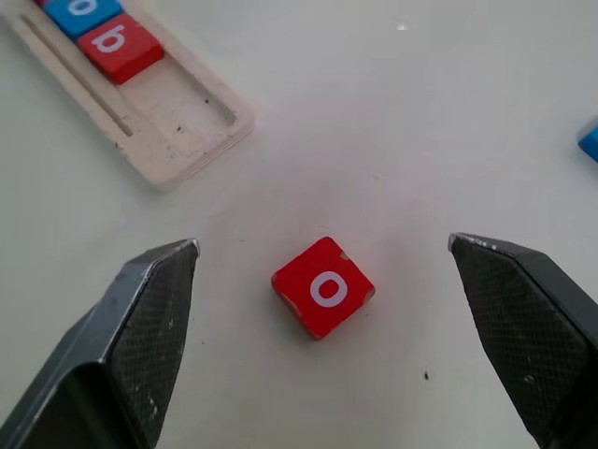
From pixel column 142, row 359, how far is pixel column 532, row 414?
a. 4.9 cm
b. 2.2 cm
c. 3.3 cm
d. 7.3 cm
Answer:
d
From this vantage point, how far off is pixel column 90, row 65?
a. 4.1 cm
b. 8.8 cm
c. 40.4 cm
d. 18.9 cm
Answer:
d
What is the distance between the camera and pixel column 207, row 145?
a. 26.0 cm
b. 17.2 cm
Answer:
b
